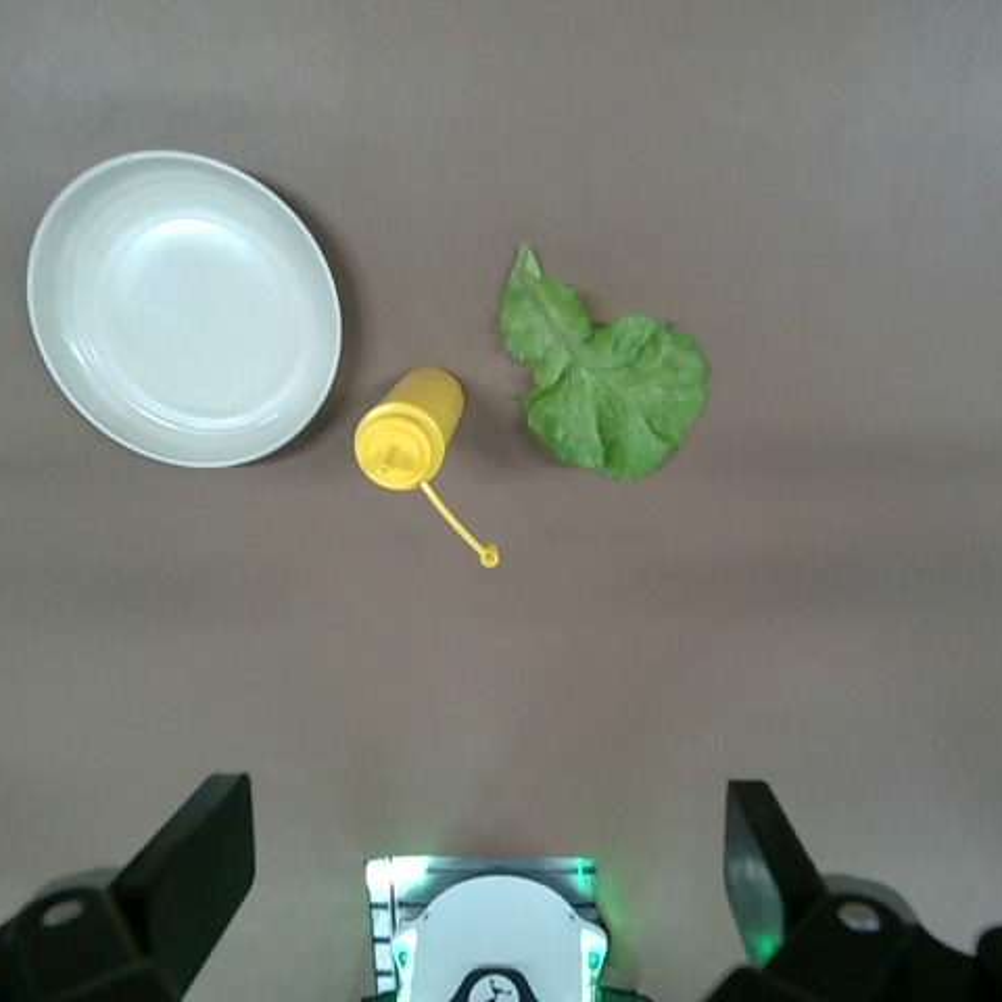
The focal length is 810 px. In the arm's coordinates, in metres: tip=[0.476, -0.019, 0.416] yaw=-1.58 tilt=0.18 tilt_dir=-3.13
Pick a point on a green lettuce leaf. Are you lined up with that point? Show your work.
Green lettuce leaf: pixel (621, 387)
Spot straight below the gripper: (525, 416)
Gap right in the image ≈ 0.066 m
Gap up in the image ≈ 0.022 m
Image right, in the arm's axes = (cos(yaw), sin(yaw)) = (cos(-1.58), sin(-1.58)) = (-0.009, -1.000)
Image up, in the arm's axes = (-sin(yaw), cos(yaw)) = (1.000, -0.009)
Move = gap right × image right + gap up × image up = 0.066 × (-0.009, -1.000) + 0.022 × (1.000, -0.009) = (0.021, -0.066) m
Goal = tip + move = (0.476, -0.019) + (0.021, -0.066) = (0.497, -0.085) m
Length of the move = √(0.021² + (-0.066)²) = 0.069 m
Lined up (within 0.02 m)? 0.069 ≥ 0.02, so no
